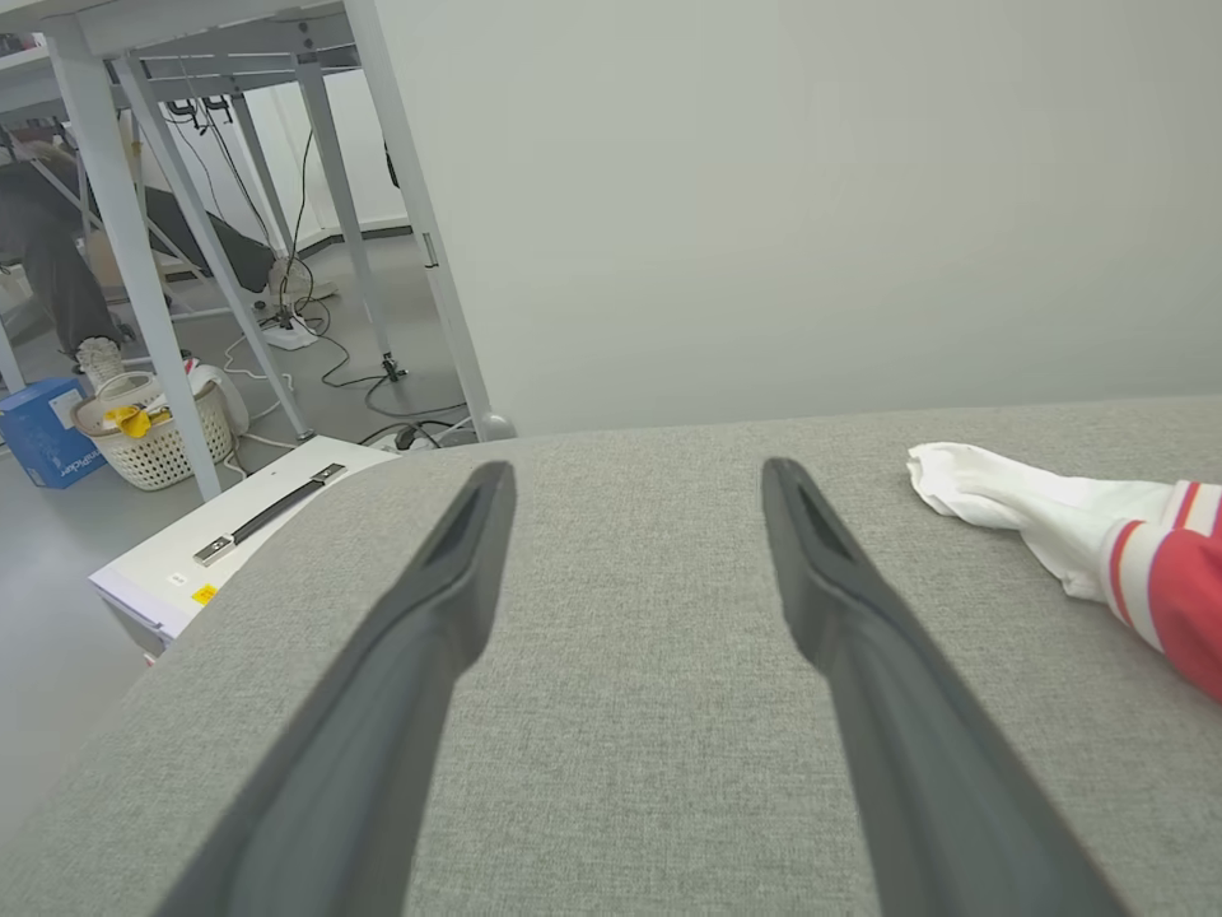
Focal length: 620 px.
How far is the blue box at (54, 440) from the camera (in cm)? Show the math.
Physical size ~ 19.4 cm
Edges: (27, 386), (74, 481)
Apparent size = sqrt((74 - 27)**2 + (481 - 386)**2) = 106 px
Distance = focal length * physical size / apparent size = 620 * 19.4 / 106 = 113.5 cm
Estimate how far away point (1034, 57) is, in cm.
41.8
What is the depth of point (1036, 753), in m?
0.183
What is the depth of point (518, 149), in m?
0.525
